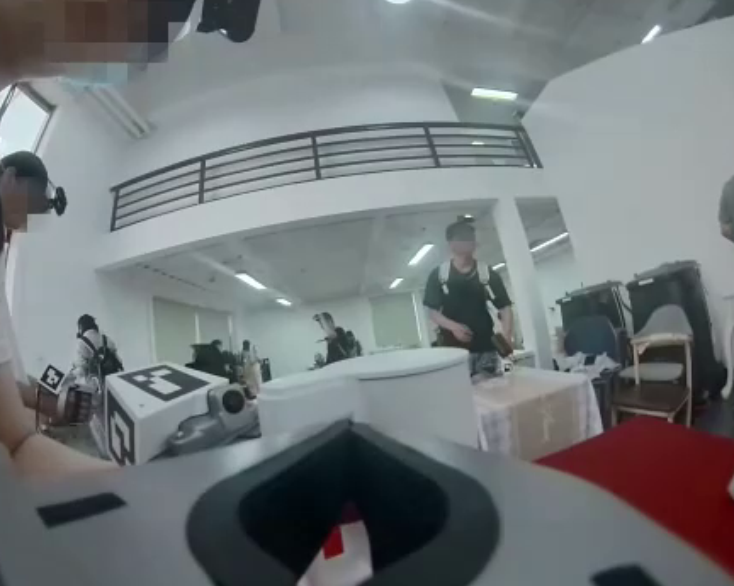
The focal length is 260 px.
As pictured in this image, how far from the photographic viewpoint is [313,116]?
8.693 ft

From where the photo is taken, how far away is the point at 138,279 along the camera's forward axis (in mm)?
2818

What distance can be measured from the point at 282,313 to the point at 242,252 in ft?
5.474

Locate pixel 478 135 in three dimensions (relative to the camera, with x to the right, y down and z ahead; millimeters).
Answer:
(1348, -1929, 2715)

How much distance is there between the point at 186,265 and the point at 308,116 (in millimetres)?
2488

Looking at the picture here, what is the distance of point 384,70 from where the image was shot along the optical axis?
2786 millimetres

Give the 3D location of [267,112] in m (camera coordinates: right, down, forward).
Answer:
(-1.192, -2.181, 2.636)

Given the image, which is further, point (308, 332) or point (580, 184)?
point (308, 332)

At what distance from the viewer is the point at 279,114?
2.637 m

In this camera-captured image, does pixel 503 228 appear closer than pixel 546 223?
Yes

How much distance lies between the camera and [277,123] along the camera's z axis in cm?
261.9

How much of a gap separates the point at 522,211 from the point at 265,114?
3.337 metres

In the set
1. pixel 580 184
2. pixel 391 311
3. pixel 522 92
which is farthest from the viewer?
pixel 391 311

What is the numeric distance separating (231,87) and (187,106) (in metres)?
0.657

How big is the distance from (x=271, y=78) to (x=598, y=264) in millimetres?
4343

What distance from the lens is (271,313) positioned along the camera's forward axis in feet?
14.780

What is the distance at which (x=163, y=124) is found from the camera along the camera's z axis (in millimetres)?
2568

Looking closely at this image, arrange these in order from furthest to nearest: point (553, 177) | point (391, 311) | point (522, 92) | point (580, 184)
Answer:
point (391, 311) > point (522, 92) > point (553, 177) > point (580, 184)

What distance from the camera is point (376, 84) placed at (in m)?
2.757

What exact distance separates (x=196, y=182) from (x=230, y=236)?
87.5 centimetres

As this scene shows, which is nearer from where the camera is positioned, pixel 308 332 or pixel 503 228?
pixel 503 228

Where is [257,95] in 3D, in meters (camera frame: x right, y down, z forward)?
(-1.377, -2.504, 2.658)

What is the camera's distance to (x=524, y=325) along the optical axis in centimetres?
238.6
